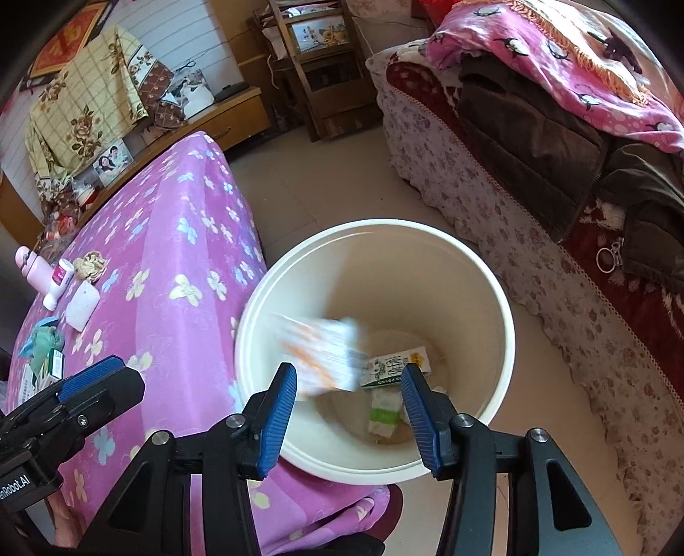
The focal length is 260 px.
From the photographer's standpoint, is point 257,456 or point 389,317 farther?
point 389,317

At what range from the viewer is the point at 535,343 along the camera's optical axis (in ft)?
1.637

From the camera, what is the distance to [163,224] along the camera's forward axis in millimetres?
264

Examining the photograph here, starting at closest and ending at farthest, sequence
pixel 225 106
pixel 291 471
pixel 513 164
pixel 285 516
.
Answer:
1. pixel 285 516
2. pixel 291 471
3. pixel 513 164
4. pixel 225 106

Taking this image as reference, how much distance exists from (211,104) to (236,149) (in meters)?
0.359

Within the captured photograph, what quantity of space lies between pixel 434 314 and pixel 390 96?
615 millimetres

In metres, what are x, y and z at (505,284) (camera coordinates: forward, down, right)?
(0.567, -0.047, 0.398)

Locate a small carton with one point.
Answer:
[396,364]

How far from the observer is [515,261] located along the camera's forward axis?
18.54 inches

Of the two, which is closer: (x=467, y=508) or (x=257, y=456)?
(x=467, y=508)

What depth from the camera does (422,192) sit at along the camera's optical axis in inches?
29.97

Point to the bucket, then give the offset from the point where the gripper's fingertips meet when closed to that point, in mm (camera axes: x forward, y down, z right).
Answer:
(496, 308), offset (81, -32, 136)

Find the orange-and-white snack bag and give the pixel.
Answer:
(325,355)

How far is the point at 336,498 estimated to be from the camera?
19.6 centimetres

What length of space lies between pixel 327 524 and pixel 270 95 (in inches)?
72.10

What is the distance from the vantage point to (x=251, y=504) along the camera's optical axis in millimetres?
126

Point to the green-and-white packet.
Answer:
[385, 413]

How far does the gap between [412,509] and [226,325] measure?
1.622ft

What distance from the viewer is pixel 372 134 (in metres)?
1.125

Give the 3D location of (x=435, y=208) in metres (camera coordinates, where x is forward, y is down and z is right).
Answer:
(0.769, -0.305, 0.290)

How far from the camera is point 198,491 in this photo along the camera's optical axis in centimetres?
11.0
